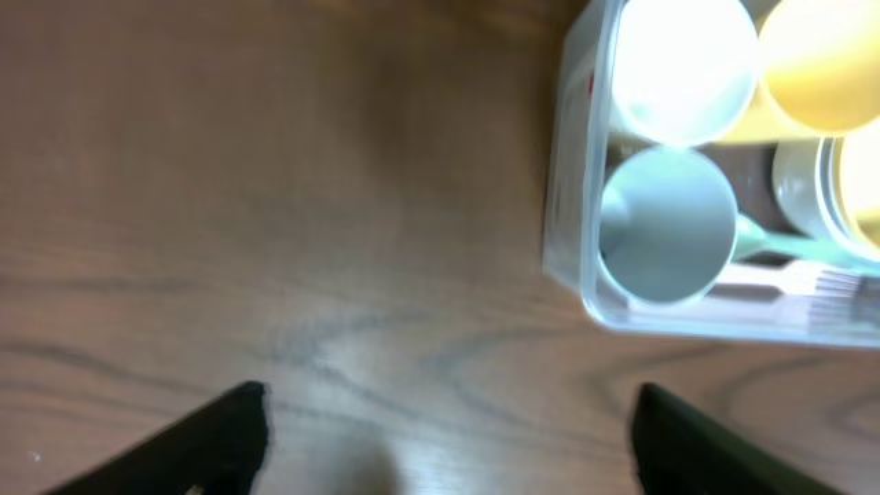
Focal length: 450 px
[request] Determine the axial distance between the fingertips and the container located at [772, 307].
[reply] 19.8 cm
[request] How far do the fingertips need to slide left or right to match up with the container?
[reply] 23.8 cm right
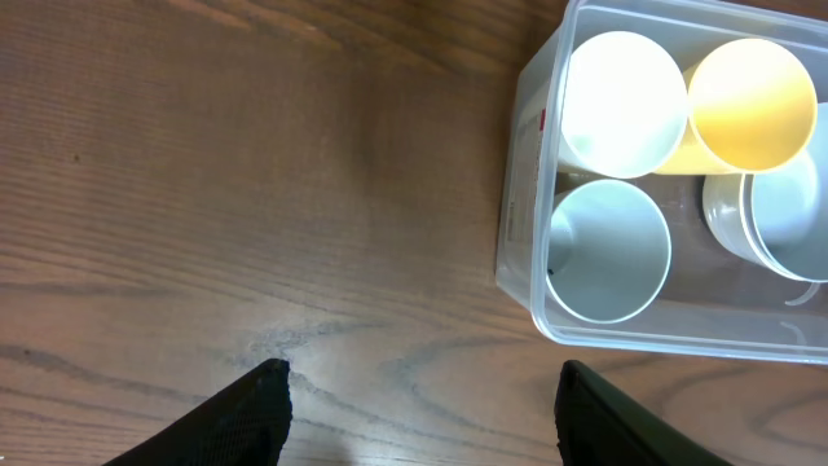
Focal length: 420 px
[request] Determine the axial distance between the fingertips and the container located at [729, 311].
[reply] 20.4 cm
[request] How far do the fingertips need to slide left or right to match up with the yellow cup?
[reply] 20.5 cm right
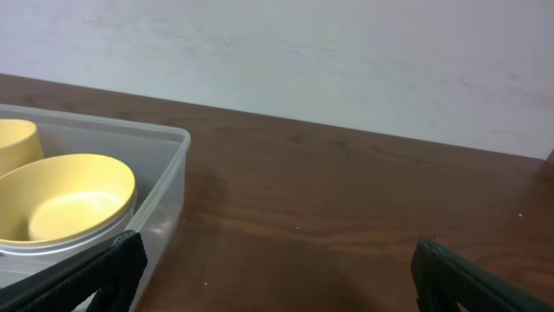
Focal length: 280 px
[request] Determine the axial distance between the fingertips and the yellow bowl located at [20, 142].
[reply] 17.3 cm
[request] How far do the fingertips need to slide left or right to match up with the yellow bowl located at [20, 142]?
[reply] 24.4 cm left
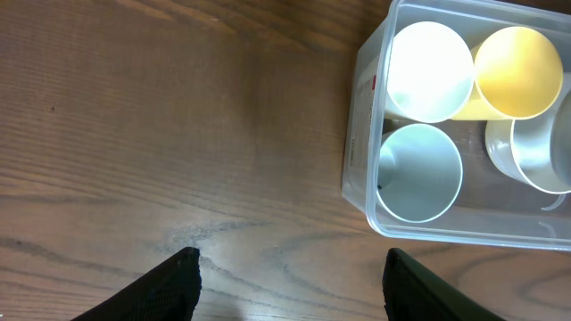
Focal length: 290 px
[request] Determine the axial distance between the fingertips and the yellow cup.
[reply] 18.8 cm
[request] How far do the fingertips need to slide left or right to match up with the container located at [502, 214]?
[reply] 25.1 cm right
